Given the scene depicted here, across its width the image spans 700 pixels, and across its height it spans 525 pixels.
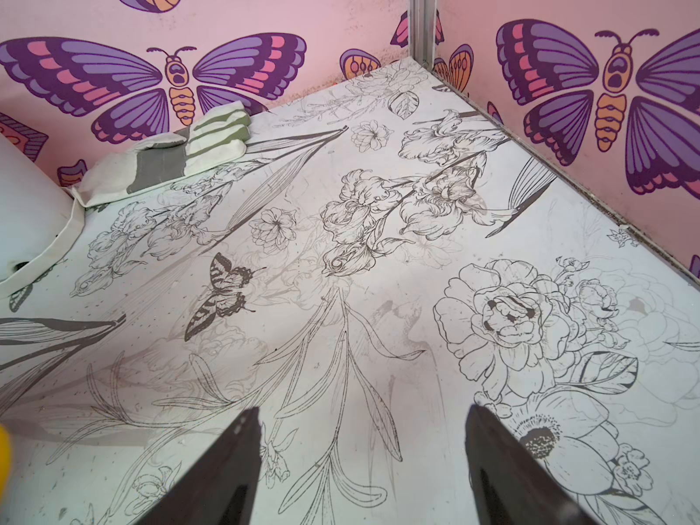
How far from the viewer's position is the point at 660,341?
202 mm

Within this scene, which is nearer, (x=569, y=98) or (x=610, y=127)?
(x=610, y=127)

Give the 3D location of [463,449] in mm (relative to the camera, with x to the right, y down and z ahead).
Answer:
(75, 114, 193)

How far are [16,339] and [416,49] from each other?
653 millimetres

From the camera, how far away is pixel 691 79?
0.21 metres

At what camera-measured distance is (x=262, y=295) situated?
289 millimetres

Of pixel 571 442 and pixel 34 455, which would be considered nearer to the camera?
pixel 571 442

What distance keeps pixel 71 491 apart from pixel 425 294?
30.1 cm

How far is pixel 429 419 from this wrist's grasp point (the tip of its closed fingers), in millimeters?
132

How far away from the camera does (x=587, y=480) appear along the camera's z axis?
172 millimetres

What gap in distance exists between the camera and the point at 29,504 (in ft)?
0.75

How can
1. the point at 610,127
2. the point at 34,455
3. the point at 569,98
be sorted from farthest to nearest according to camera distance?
the point at 569,98 → the point at 610,127 → the point at 34,455

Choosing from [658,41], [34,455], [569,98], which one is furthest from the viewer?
[569,98]

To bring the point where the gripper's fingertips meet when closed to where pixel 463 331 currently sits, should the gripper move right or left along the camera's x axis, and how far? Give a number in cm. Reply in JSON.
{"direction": "right", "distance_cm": 8.6}

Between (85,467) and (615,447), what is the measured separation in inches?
14.64

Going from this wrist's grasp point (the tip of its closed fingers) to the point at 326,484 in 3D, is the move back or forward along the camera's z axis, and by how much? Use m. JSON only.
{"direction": "forward", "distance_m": 0.102}

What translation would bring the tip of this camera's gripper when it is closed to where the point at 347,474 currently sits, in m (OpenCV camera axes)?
(-0.007, 0.082, 0.103)

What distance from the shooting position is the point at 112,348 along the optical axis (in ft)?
0.94

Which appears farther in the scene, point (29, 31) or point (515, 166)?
point (29, 31)

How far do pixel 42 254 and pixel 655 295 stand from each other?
603 millimetres

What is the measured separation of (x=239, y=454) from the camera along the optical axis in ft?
0.27

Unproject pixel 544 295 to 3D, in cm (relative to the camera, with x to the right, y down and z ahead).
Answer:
(16.0, 2.5, 23.5)

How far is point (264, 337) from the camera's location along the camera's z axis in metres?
0.26

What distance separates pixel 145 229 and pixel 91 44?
244 millimetres

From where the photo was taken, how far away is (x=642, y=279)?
22.6 cm

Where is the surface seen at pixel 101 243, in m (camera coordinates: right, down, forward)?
(-0.303, -0.023, 0.375)

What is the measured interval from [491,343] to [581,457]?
0.260 ft
